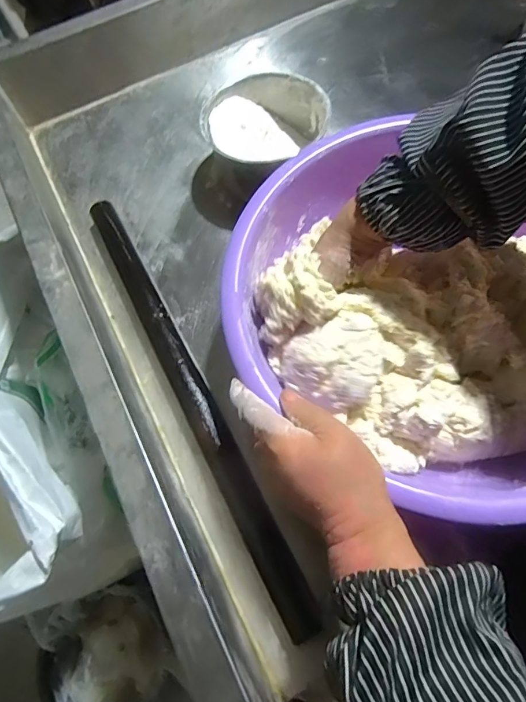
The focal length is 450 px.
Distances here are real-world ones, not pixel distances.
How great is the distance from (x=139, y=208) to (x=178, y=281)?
129mm

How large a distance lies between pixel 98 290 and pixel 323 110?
340 mm

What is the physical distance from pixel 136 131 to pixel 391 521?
612 mm

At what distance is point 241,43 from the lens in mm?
693

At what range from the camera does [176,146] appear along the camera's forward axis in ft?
2.036

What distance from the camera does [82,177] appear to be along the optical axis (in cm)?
60.8

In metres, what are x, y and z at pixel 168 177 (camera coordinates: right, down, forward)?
(-0.126, -0.232, 0.599)

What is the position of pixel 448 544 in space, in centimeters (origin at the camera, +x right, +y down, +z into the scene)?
(12.4, 12.9, 30.3)

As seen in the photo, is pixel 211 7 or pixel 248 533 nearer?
pixel 248 533

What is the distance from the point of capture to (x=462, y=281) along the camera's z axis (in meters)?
0.387

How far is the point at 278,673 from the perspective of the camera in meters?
0.379

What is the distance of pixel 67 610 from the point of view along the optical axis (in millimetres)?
794

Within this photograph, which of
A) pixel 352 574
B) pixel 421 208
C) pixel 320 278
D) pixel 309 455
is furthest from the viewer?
pixel 320 278

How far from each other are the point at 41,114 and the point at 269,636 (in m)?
0.720

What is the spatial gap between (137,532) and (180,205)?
0.400 m

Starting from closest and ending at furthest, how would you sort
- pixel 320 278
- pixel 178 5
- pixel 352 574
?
pixel 352 574 → pixel 320 278 → pixel 178 5

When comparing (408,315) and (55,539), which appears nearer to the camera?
(408,315)

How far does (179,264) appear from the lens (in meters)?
0.543

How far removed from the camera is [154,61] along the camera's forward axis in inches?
26.44

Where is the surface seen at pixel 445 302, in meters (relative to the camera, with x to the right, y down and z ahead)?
(0.156, -0.041, 0.380)

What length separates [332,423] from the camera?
0.306 m

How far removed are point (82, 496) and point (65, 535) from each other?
0.082 meters
